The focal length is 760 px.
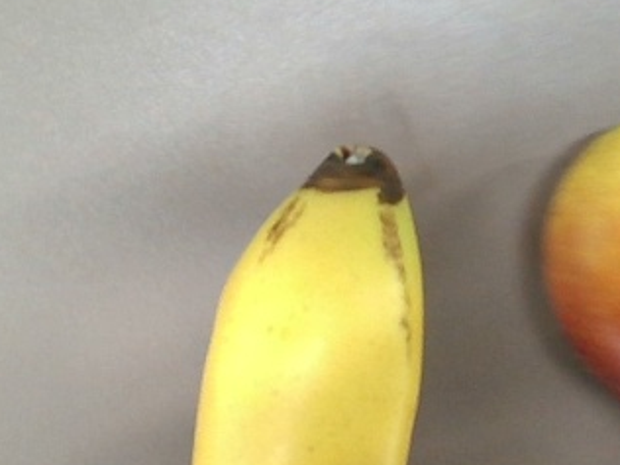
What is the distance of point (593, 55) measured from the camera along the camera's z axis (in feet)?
0.69

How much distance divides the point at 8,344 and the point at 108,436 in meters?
0.04

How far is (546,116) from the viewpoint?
0.702 ft

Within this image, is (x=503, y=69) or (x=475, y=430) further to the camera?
(x=475, y=430)

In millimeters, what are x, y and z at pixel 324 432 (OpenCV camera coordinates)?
(2, 30, 112)

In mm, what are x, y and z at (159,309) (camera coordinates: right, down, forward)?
(-46, 24, 234)

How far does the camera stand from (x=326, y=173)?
0.460 feet

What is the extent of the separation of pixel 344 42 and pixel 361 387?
4.94 inches

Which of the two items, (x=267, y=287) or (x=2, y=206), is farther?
(x=2, y=206)

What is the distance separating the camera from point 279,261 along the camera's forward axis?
124 mm

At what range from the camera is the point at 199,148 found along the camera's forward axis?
22.4 centimetres

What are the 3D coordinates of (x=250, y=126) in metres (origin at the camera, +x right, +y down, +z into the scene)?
(-0.017, -0.029, 0.221)

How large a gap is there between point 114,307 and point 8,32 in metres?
0.08

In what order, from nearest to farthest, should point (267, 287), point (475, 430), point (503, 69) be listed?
point (267, 287) < point (503, 69) < point (475, 430)

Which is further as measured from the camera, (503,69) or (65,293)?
(65,293)

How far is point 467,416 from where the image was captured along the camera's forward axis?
0.766 ft

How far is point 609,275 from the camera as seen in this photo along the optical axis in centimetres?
18.0

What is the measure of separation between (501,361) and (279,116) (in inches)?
3.89

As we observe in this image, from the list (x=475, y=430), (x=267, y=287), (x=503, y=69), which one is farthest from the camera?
(x=475, y=430)

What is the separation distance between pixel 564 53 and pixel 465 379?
0.323 ft

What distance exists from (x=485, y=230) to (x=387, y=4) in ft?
0.22

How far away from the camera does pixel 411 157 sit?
0.719ft

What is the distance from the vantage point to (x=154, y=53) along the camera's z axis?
8.64 inches
